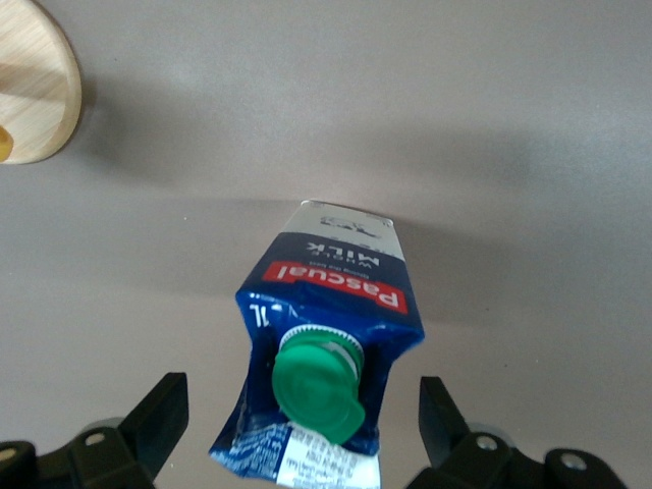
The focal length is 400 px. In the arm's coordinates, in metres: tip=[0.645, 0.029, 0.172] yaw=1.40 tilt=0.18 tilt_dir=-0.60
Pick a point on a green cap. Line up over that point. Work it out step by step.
Green cap: pixel (320, 359)
Going straight down, the gripper lands at: (304, 398)
Error right in the image ≈ 0.010 m
Error up in the image ≈ 0.034 m
Image right, in the arm's axes = (cos(yaw), sin(yaw)) = (cos(1.40), sin(1.40)) = (0.170, 0.985)
Image up, in the arm's axes = (-sin(yaw), cos(yaw)) = (-0.985, 0.170)
Move = error right × image right + error up × image up = 0.010 × (0.170, 0.985) + 0.034 × (-0.985, 0.170) = (-0.032, 0.016) m
New position = tip + move = (0.645, 0.029) + (-0.032, 0.016) = (0.613, 0.045) m
Distance to move = √((-0.032)² + 0.016²) = 0.036 m
Already lined up (within 0.02 m)? 0.036 ≥ 0.02, so no
